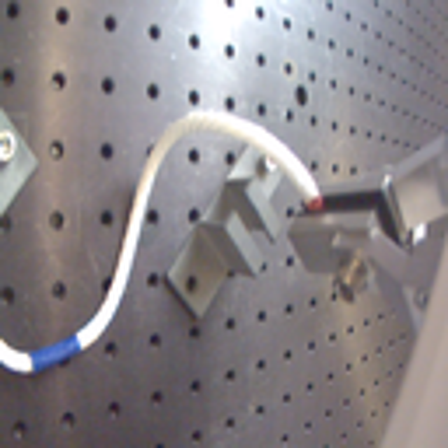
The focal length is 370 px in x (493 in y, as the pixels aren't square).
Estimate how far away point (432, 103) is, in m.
0.38
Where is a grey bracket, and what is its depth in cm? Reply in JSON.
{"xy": [222, 246], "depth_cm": 19.4}
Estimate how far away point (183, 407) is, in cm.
19.8
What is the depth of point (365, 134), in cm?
29.2
